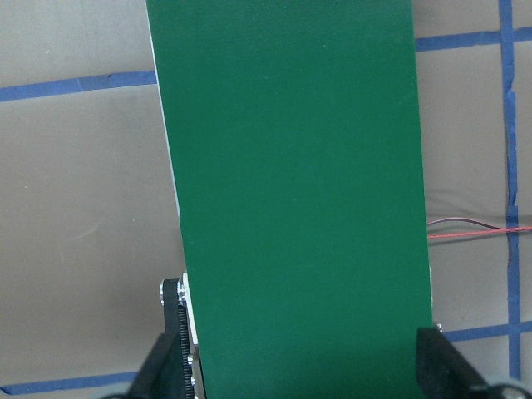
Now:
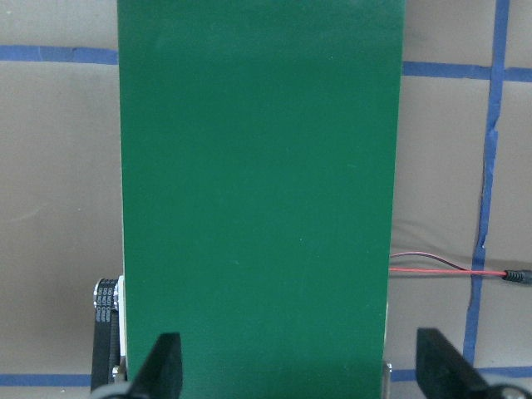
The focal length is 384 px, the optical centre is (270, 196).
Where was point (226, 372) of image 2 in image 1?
[289, 348]
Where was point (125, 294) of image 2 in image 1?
[190, 288]
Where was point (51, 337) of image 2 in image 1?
[124, 338]
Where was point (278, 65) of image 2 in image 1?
[300, 62]
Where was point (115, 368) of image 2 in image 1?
[190, 356]
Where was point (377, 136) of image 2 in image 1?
[400, 114]
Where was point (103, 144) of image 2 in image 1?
[146, 158]
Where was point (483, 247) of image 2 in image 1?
[515, 205]
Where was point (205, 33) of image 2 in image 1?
[231, 44]
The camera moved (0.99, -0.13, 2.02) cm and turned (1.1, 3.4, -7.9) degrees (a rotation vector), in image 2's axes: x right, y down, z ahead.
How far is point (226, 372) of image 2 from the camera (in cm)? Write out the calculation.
Match in image 1: (289, 348)
Lens distortion: small
With the camera's turn undone = (289, 348) rotated by (-1.1, -3.4, 7.9) degrees = (245, 356)
Parallax in x = 245 - 226 = 19 px
Pixels from centre = 245 - 270 = -25 px
Depth = (focal length × move right - pixels from centre × move ahead) / parallax = (384 × 0.99 - (-25) × 2.02) / 19 = (380.16 - (-50.5)) / 19 = 430.66 / 19 = 22.7 cm
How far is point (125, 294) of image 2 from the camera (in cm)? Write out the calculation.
Match in image 1: (190, 288)
Lens distortion: small
With the camera's turn undone = (190, 288) rotated by (-1.1, -3.4, 7.9) degrees = (153, 284)
Parallax in x = 153 - 125 = 28 px
Pixels from centre = 153 - 270 = -117 px
Depth = (focal length × move right - pixels from centre × move ahead) / parallax = (384 × 0.99 - (-117) × 2.02) / 28 = (380.16 - (-236.34)) / 28 = 616.5 / 28 = 22.0 cm
